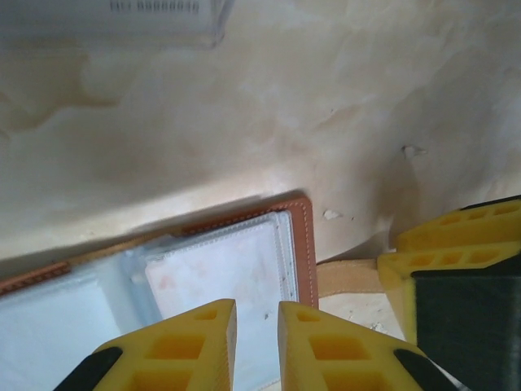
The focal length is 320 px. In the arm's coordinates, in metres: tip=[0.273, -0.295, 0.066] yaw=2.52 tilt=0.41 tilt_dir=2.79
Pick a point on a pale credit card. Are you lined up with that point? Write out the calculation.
Pale credit card: at (220, 273)
Where the gripper would land: (219, 251)
Error right in the image ≈ 0.000 m
Error up in the image ≈ -0.011 m
Image right, in the arm's axes = (cos(yaw), sin(yaw)) = (cos(2.52), sin(2.52)) = (-0.813, 0.582)
Image up, in the arm's axes = (-sin(yaw), cos(yaw)) = (-0.582, -0.813)
Move = error right × image right + error up × image up = 0.000 × (-0.813, 0.582) + (-0.011) × (-0.582, -0.813) = (0.006, 0.009) m
New position = tip + move = (0.273, -0.295) + (0.006, 0.009) = (0.279, -0.286) m
Distance to move = √(0.006² + 0.009²) = 0.011 m
Lined up (within 0.02 m)? 0.011 < 0.02, so yes
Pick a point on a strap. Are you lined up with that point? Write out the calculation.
Strap: at (350, 279)
Where the gripper would land: (219, 251)
Error right in the image ≈ 0.075 m
Error up in the image ≈ -0.037 m
Image right, in the arm's axes = (cos(yaw), sin(yaw)) = (cos(2.52), sin(2.52)) = (-0.813, 0.582)
Image up, in the arm's axes = (-sin(yaw), cos(yaw)) = (-0.582, -0.813)
Move = error right × image right + error up × image up = 0.075 × (-0.813, 0.582) + (-0.037) × (-0.582, -0.813) = (-0.039, 0.074) m
New position = tip + move = (0.273, -0.295) + (-0.039, 0.074) = (0.234, -0.221) m
Distance to move = √((-0.039)² + 0.074²) = 0.084 m
Lined up (within 0.02 m)? 0.084 ≥ 0.02, so no
